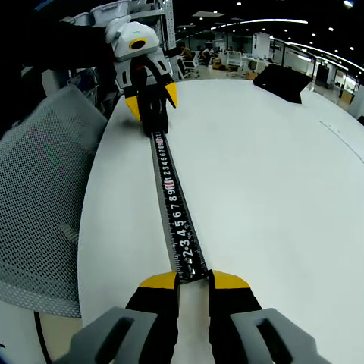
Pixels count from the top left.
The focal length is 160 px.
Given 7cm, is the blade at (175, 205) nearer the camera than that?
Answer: no
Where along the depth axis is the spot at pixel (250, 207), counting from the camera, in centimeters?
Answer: 15.9cm
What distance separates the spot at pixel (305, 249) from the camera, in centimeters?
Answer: 11.6cm
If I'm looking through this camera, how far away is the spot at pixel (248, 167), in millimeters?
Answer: 199mm
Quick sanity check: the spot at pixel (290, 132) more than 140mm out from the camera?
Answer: yes
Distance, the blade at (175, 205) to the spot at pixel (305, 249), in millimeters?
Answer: 146mm
